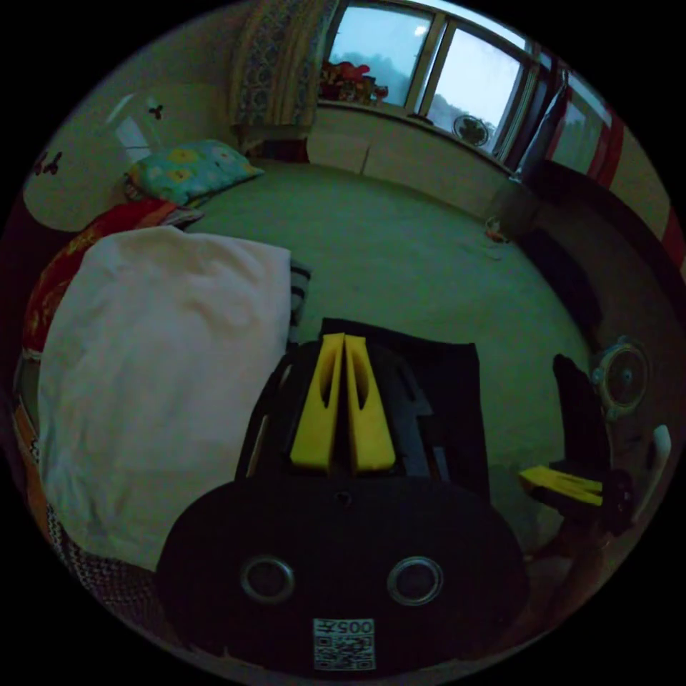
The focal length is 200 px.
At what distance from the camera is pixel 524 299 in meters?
0.67

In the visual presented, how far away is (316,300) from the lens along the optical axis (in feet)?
1.33

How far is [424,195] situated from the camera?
1206 mm

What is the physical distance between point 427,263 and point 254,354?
598 mm

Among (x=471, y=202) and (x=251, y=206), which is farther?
(x=471, y=202)

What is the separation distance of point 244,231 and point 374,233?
1.405 ft

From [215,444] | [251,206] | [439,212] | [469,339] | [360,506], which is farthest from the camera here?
[439,212]

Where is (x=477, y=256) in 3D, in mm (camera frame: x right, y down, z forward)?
(605, -430, 756)

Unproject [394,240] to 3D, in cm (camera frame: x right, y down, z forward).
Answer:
(16.6, -38.0, 62.6)

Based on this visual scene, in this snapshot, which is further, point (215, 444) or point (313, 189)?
point (313, 189)

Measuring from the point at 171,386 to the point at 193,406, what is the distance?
34mm

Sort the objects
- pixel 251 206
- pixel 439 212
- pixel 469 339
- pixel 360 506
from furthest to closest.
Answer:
pixel 439 212 → pixel 251 206 → pixel 469 339 → pixel 360 506

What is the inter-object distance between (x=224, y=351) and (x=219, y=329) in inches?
1.06

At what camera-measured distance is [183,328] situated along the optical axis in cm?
18.5

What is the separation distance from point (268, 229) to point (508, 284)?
981 mm

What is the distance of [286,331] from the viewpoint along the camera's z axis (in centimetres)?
25.0

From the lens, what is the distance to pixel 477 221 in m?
1.21

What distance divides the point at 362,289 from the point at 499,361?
394mm

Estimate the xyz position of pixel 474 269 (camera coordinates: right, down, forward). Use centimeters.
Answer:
(50.4, -31.8, 66.7)

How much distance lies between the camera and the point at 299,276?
316 millimetres

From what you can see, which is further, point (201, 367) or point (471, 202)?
point (471, 202)

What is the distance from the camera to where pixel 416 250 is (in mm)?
621

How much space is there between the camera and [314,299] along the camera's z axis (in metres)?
0.41
